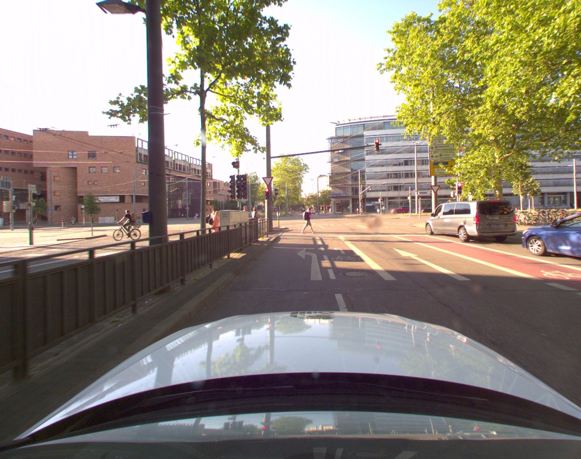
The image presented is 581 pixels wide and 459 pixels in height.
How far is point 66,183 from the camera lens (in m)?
65.3

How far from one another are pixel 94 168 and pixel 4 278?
3040 inches

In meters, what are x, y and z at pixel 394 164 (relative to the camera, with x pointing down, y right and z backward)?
(-16.91, 27.56, -68.37)

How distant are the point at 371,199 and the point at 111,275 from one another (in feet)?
242

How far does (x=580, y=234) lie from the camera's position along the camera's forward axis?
665 centimetres

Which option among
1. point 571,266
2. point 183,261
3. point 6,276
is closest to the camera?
point 6,276

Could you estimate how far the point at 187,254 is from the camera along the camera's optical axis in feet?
18.2

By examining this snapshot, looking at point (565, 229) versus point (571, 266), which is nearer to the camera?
point (571, 266)

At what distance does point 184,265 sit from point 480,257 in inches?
319

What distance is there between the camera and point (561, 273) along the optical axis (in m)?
5.84

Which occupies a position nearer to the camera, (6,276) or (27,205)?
(6,276)

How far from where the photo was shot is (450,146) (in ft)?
68.3

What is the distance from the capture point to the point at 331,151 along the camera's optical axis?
18851 mm

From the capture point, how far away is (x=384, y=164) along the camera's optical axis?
68.9 meters

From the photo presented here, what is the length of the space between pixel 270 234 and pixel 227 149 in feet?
25.6

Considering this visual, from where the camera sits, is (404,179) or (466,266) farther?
(404,179)

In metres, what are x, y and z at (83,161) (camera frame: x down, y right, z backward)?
(-15.68, -47.48, -64.68)

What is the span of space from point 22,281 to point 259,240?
10.5 meters

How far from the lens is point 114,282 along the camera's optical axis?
141 inches

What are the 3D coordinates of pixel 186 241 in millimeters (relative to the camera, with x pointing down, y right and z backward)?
(217, -2001, -5440)

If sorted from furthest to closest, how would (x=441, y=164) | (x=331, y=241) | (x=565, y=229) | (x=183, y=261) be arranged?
(x=441, y=164) → (x=331, y=241) → (x=565, y=229) → (x=183, y=261)

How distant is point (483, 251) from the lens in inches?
348

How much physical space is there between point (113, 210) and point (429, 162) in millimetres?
69331
